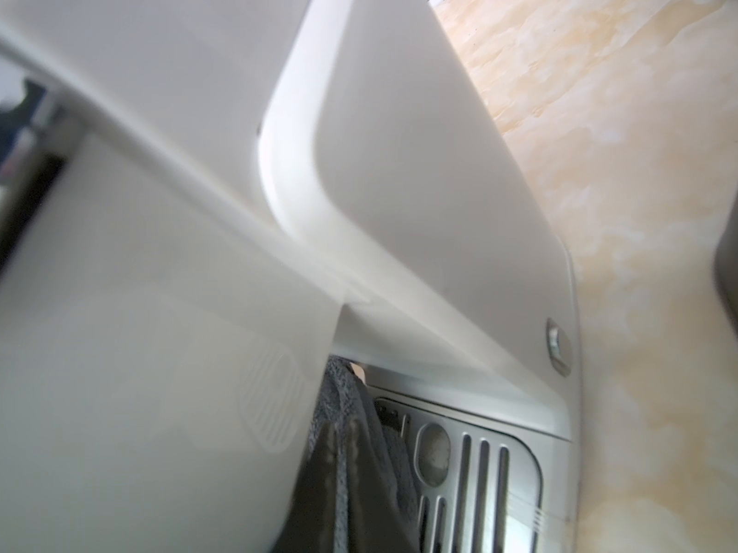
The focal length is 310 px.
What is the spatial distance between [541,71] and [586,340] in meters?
0.206

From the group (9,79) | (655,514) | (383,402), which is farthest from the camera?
(383,402)

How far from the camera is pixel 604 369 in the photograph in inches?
6.67

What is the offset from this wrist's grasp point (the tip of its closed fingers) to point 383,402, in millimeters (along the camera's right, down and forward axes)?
(17, 27, 105)

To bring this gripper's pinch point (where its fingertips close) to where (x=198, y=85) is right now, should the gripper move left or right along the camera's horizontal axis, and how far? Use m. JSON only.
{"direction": "left", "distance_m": 0.018}

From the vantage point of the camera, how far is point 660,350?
6.29 inches

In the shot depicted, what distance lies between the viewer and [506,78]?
11.04 inches

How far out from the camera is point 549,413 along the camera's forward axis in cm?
14.9

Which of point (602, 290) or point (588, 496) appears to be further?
point (602, 290)

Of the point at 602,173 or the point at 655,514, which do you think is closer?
the point at 655,514

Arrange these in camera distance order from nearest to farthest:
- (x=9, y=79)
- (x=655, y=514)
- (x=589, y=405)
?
(x=9, y=79), (x=655, y=514), (x=589, y=405)

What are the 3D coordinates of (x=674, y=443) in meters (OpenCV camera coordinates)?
(0.128, 0.066, 0.147)

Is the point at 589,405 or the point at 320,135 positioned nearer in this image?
the point at 320,135

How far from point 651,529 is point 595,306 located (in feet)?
0.297

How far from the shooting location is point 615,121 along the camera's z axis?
21.1 centimetres

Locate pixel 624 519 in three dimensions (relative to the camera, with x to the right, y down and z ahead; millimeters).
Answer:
(108, 96, 147)

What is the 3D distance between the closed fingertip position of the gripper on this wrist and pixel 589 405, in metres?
0.137

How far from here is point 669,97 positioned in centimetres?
19.8

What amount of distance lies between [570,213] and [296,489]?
8.43 inches

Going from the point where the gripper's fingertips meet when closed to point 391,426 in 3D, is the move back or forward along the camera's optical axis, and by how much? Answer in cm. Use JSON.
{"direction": "forward", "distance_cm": 9.8}

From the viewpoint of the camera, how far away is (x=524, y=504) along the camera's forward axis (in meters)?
0.147

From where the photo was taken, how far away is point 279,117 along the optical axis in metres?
0.048

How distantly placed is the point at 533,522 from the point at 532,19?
0.356 m

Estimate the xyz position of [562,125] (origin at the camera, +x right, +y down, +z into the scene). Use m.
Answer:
(0.137, -0.101, 0.232)

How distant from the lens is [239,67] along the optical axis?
48mm

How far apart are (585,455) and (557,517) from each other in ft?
0.103
